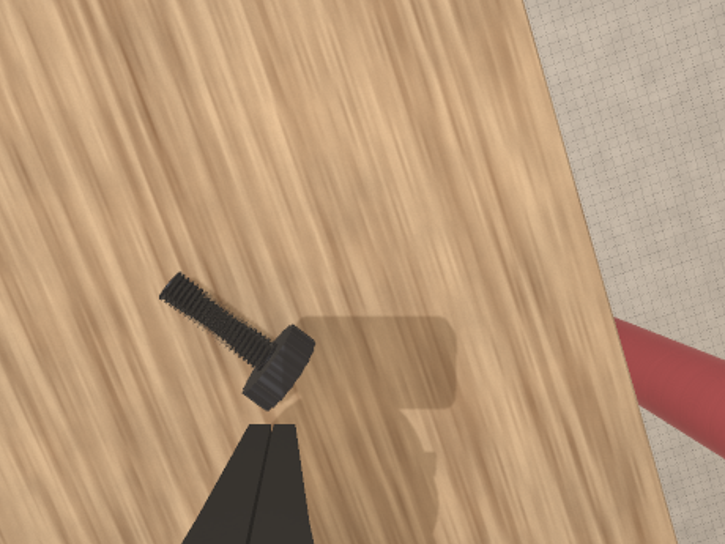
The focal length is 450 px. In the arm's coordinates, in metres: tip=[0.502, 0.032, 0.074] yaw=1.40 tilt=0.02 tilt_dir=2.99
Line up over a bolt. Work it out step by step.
Bolt: at (246, 342)
Spot straight below the gripper: (288, 342)
Error right in the picture ≈ -0.018 m
Error up in the picture ≈ -0.001 m
Picture right, in the arm's axes = (cos(yaw), sin(yaw)) = (cos(1.40), sin(1.40)) = (0.170, 0.985)
Picture up, in the arm's axes = (-sin(yaw), cos(yaw)) = (-0.985, 0.170)
Move = error right × picture right + error up × picture up = -0.018 × (0.170, 0.985) + (-0.001) × (-0.985, 0.170) = (-0.002, -0.018) m
New position = tip + move = (0.502, 0.032) + (-0.002, -0.018) = (0.500, 0.014) m
Length of the move = √((-0.002)² + (-0.018)²) = 0.018 m
Lined up before moving (within 0.02 m)? 0.018 < 0.02, so yes
